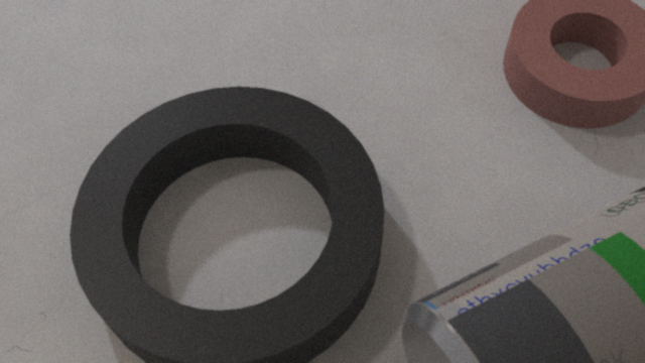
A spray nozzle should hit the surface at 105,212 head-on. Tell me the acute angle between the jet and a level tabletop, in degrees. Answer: 90
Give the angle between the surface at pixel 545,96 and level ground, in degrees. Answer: 90
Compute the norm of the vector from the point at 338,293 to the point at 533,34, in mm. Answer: 145
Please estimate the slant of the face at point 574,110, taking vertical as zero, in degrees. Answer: 0
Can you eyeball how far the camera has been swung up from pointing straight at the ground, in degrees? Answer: 31
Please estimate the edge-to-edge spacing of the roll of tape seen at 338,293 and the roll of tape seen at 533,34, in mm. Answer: 79
